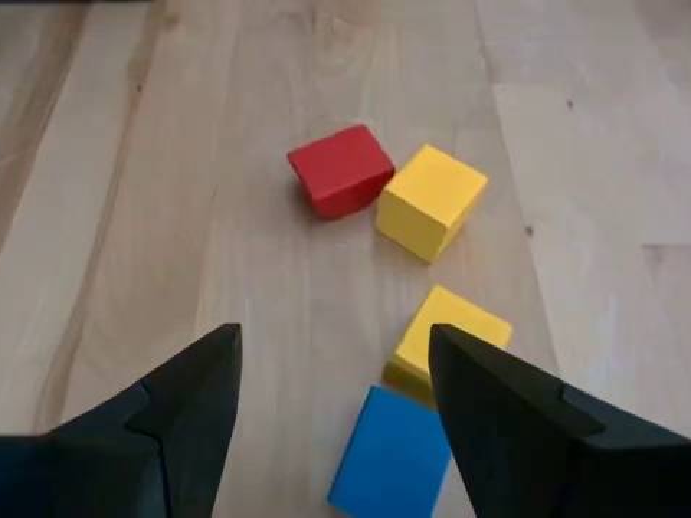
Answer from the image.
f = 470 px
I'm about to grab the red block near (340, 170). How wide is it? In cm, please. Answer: 4.0cm
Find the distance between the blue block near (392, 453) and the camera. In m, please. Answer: 0.143m
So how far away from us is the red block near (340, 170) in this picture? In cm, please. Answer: 19.7cm
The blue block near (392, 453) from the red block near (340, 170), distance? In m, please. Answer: 0.112m
